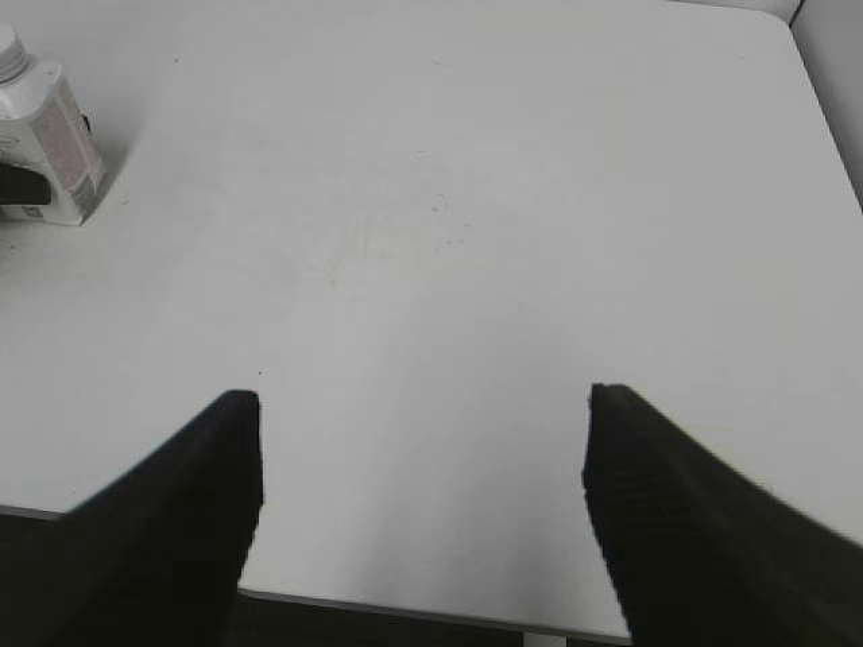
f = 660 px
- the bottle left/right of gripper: left
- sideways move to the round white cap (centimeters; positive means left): +21.8
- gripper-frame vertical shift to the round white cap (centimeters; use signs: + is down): -4.5
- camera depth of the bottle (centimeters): 38.1
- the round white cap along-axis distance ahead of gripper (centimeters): 29.0
